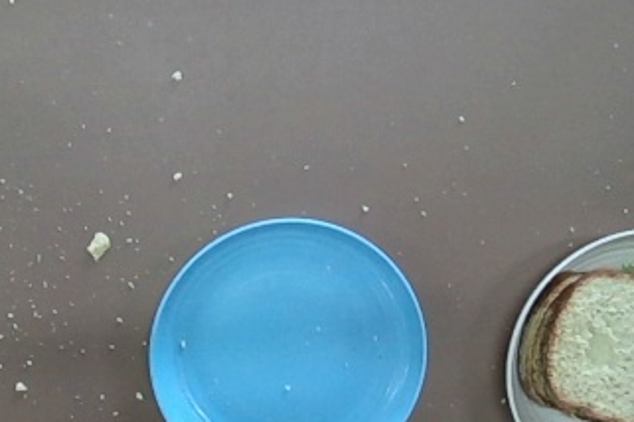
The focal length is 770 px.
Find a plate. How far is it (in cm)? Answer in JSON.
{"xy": [287, 342], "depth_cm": 56.0}
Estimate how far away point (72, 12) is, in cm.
52.5
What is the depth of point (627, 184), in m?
0.553
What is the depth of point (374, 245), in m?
0.556
